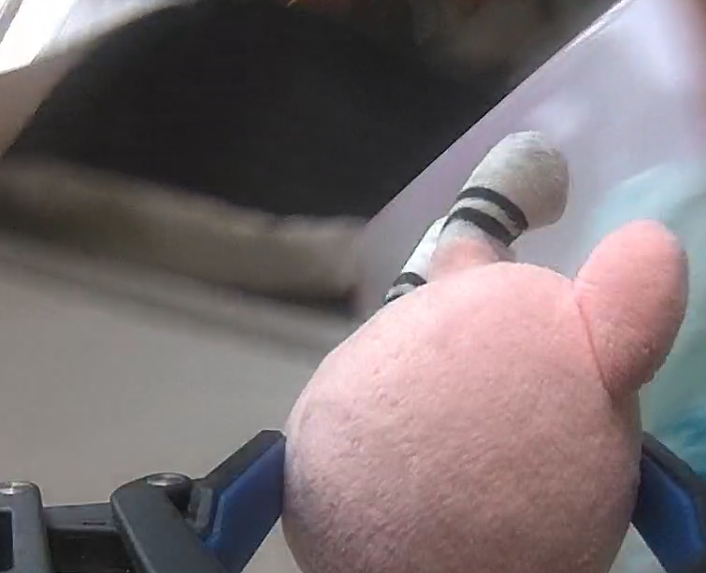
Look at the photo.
Input: Estimate the distance from the camera to the point at x=585, y=196.
Output: 45.2 centimeters
Input: Estimate the distance from the camera to the point at x=121, y=150.
Output: 74.0 centimeters
Input: Estimate the distance from the camera to the point at x=605, y=472.
Output: 10.2 centimeters
Input: Estimate the distance from the camera to the point at x=316, y=89.
Output: 92.8 centimeters
Input: Estimate the distance from the camera to the point at x=586, y=490.
Output: 10.1 centimeters
Input: Estimate the distance from the camera to the point at x=417, y=99.
Output: 102.3 centimeters
Input: What's the straight distance from the point at x=641, y=154 over to the point at x=585, y=196?
Output: 5.2 centimeters
Input: If I'm looking through this camera, how far away is the point at x=641, y=154?
Output: 41.3 centimeters
